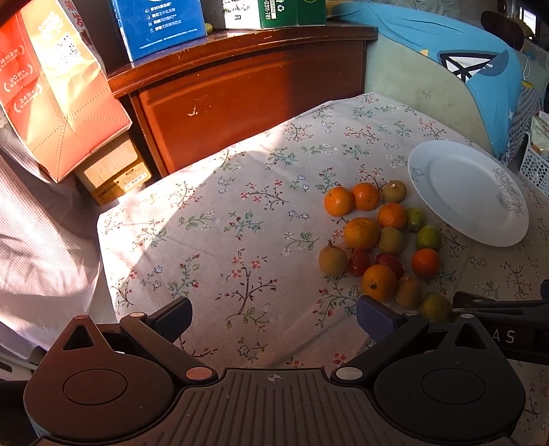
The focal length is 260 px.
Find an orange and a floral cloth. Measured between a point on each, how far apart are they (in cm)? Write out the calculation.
Orange: at (338, 202), depth ~ 25.9 cm
Floral cloth: at (231, 233), depth ~ 27.3 cm
Gap in the image plane ~ 11.7 cm
Depth gap = 27.3 - 25.9 = 1.4 cm
Distance = sqrt(gap in the image plane**2 + depth gap**2) = sqrt(11.7**2 + 1.4**2) = 11.8 cm
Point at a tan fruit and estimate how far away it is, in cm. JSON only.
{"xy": [408, 296], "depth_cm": 19.0}
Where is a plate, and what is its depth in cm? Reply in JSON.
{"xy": [466, 188], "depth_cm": 27.9}
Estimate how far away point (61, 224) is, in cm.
33.5
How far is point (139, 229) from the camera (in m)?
0.286
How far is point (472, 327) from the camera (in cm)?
7.3
